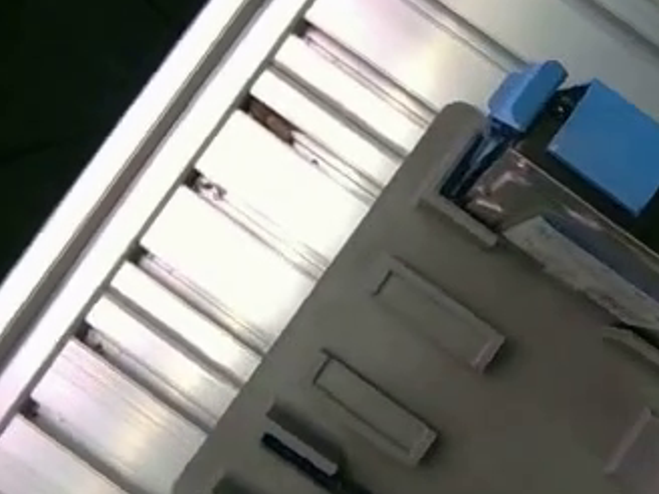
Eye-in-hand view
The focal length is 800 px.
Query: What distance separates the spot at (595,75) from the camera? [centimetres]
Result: Close to 33 cm.
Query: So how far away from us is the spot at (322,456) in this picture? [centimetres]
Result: 31 cm from the camera.
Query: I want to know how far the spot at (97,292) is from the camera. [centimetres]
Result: Around 35 cm.
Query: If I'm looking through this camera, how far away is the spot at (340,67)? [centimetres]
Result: Roughly 34 cm from the viewpoint.
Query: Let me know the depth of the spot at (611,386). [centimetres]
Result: Around 32 cm.
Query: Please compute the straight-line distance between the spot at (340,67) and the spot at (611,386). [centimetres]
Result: roughly 18 cm
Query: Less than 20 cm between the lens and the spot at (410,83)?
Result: Nope
